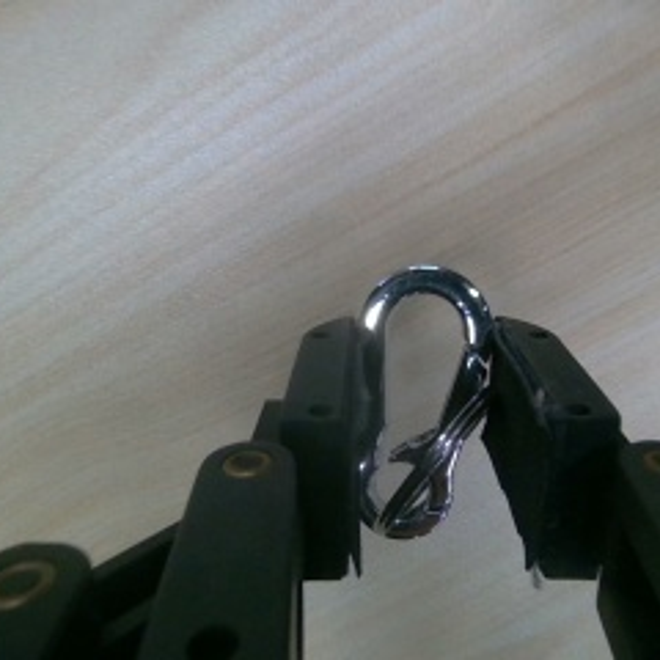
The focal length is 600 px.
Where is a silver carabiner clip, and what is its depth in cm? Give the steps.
Pixel: (405, 515)
Endpoints: (426, 265), (426, 532)
Span in pixels = 532 - 265 = 267 px
Actual span ≈ 4.2 cm
Distance from the camera = focal length × actual span / span in pixels = 600 × 4.2 / 267 = 9.4 cm
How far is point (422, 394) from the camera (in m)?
0.14
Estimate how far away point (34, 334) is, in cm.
12.9
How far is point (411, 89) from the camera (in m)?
0.12
